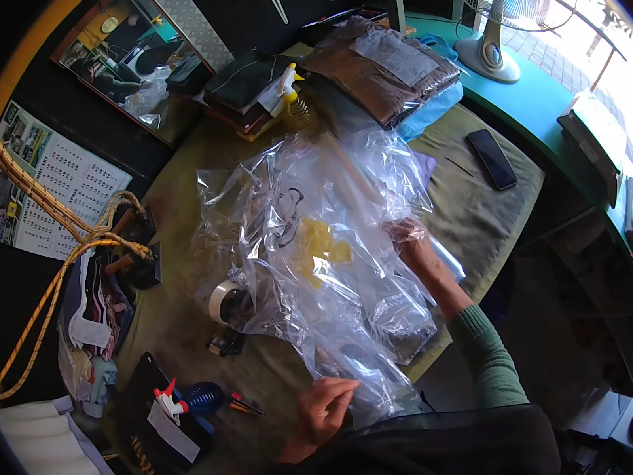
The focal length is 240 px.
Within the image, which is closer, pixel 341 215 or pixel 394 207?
pixel 394 207

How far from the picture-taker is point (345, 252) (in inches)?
16.31

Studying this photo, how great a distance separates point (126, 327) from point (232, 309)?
0.50m

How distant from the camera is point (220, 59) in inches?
24.96

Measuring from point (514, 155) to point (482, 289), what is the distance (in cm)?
37.4

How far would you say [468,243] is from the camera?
453mm

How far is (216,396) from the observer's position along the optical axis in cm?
45.3

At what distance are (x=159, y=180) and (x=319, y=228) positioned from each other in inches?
26.01

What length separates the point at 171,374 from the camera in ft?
1.69

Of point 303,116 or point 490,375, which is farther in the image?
point 303,116

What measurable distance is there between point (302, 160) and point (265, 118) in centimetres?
18.6

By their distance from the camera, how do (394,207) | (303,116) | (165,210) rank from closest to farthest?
(394,207), (303,116), (165,210)

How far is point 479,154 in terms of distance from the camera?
0.48 meters

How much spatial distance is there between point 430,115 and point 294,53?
0.55 m

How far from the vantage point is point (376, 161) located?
45.8cm

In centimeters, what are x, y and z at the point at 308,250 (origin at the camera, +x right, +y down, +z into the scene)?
(-1.4, 2.2, 40.9)

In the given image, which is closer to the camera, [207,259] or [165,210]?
[207,259]

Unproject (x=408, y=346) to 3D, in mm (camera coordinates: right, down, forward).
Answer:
(180, 214, 423)

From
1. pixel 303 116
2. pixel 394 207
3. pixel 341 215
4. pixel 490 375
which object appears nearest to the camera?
pixel 490 375

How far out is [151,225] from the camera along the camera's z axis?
669 millimetres

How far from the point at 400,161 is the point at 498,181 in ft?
0.84

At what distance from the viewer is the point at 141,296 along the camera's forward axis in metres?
0.61

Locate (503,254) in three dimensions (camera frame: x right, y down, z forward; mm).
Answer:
(417, 30, 428)
